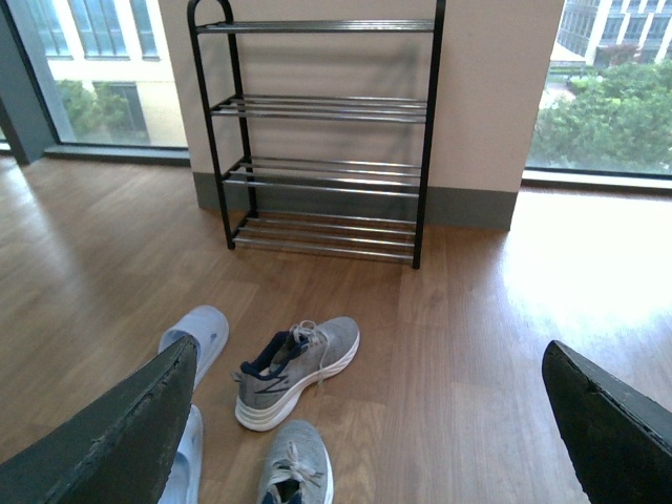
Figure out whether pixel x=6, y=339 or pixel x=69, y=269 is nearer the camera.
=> Pixel x=6, y=339
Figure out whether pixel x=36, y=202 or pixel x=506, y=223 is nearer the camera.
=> Pixel x=506, y=223
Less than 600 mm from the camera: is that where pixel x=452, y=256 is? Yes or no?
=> No
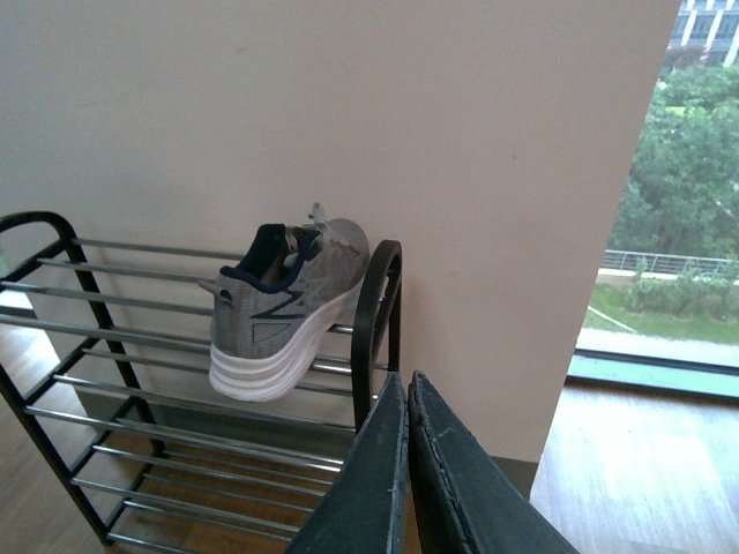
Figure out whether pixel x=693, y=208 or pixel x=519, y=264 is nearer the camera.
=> Pixel x=519, y=264
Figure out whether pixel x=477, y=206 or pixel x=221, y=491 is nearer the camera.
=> Pixel x=477, y=206
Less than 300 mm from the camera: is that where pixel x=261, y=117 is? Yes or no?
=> No
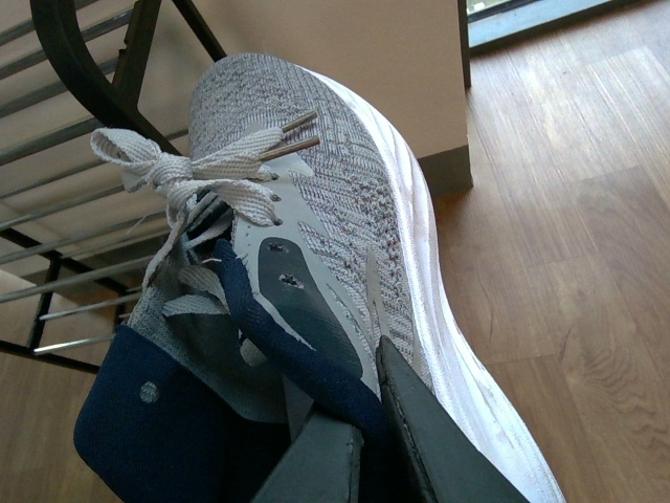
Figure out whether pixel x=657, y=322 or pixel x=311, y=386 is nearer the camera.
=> Pixel x=311, y=386
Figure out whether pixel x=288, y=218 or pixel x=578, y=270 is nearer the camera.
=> Pixel x=288, y=218
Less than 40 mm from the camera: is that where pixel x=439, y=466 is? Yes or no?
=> No
